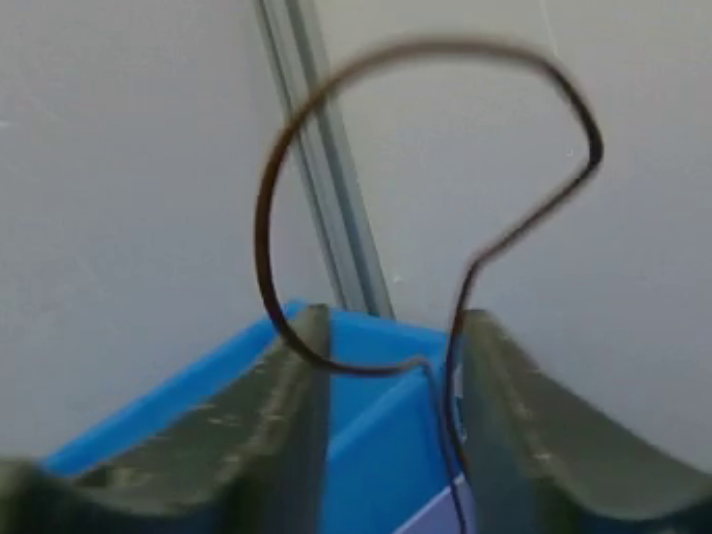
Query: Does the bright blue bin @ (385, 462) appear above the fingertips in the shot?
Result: no
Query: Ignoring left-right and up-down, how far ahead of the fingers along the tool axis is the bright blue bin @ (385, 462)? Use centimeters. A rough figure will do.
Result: ~9 centimeters
